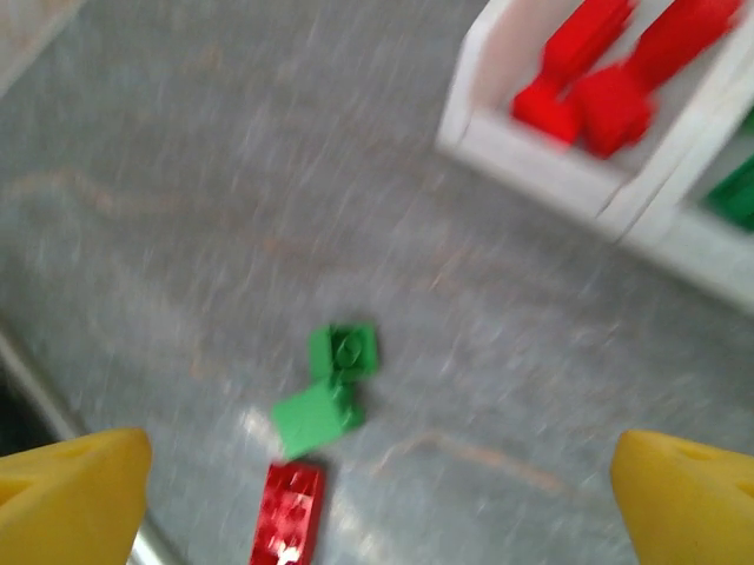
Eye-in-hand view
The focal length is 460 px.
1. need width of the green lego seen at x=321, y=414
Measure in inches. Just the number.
1.2
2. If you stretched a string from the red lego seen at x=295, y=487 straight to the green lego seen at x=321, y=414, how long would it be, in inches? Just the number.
1.9
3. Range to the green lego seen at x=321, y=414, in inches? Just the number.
10.2
